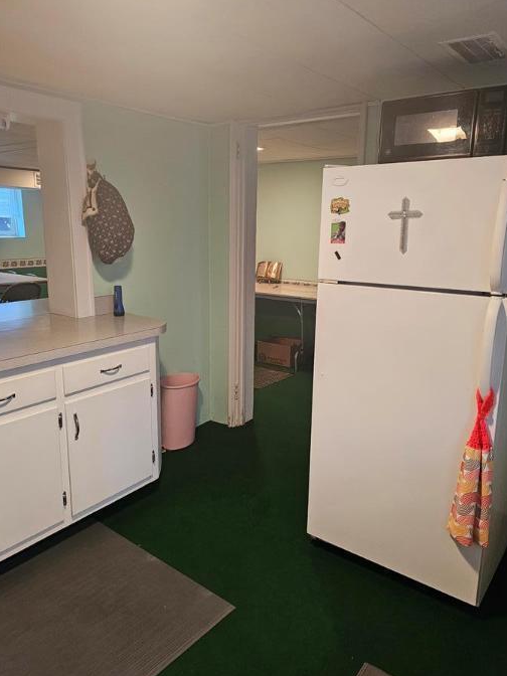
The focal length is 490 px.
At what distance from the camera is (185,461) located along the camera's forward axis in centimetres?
315

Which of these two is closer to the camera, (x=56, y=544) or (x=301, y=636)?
(x=301, y=636)

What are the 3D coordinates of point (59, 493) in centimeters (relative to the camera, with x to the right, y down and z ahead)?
(-87, 70, 222)

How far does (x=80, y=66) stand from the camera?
80.0 inches

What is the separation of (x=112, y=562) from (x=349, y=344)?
143cm

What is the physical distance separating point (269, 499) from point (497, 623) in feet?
3.94

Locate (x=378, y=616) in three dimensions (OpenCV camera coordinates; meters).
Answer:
(0.49, 1.09, 1.96)

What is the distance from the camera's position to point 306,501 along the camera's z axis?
2722mm

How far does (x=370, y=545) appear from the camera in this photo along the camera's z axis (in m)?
2.17

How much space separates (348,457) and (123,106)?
7.22ft

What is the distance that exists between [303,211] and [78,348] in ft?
12.2

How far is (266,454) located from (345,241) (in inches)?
68.1

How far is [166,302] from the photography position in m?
3.27

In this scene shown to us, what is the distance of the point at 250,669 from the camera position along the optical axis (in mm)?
1711

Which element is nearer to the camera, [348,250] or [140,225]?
[348,250]

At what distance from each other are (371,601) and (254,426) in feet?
5.81

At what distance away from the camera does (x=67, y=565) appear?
218 centimetres

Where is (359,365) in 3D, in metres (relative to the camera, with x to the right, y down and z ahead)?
(0.44, 0.11, 2.06)

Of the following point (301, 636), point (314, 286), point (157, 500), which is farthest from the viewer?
point (314, 286)

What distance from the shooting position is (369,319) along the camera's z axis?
200cm

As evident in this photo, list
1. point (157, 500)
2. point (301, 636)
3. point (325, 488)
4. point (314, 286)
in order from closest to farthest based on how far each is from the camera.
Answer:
point (301, 636) < point (325, 488) < point (157, 500) < point (314, 286)

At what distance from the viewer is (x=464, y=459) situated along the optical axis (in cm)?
179
